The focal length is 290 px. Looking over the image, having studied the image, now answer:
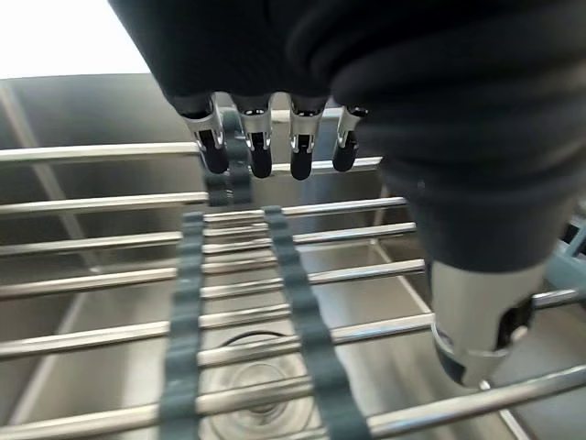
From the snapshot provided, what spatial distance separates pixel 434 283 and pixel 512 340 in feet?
0.08

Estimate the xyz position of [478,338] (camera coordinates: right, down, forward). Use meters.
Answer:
(0.046, 0.026, 0.072)

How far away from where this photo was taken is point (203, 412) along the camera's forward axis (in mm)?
92

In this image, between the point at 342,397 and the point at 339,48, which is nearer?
the point at 339,48

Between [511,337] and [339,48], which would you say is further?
[511,337]

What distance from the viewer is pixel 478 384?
0.277 feet

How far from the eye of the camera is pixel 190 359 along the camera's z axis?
0.10m

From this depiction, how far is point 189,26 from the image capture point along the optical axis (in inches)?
2.40

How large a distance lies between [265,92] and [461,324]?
0.268 feet

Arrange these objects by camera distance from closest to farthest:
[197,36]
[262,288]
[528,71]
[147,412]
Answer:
[528,71] → [197,36] → [147,412] → [262,288]

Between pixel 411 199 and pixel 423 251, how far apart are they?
0.02m

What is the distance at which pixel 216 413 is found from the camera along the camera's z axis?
0.302 feet

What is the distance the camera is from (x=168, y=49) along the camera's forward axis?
67 mm

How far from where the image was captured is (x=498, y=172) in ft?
0.16

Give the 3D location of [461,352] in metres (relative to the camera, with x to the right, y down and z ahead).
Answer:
(0.044, 0.031, 0.076)

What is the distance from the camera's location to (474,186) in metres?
0.05

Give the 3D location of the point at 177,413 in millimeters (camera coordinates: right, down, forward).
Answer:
(-38, 57, 91)

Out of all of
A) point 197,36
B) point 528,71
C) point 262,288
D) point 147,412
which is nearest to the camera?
point 528,71

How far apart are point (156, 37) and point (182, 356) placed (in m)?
0.10

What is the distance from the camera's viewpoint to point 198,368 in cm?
10.1

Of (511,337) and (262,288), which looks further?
(262,288)

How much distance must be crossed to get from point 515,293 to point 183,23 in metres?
0.09

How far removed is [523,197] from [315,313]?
0.285 feet
